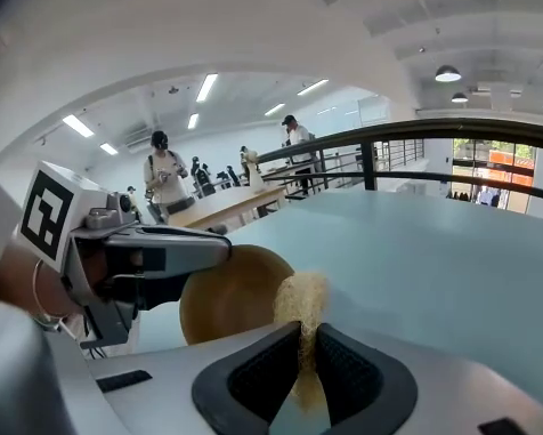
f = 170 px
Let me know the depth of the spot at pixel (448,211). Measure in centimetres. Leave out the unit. 28.5
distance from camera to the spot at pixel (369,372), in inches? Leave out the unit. 1.8
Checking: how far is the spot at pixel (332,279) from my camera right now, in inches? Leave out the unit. 9.4
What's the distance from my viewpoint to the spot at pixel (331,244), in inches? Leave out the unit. 13.0
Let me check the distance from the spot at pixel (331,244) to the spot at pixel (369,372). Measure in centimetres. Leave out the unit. 29.8
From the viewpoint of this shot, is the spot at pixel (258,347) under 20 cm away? Yes
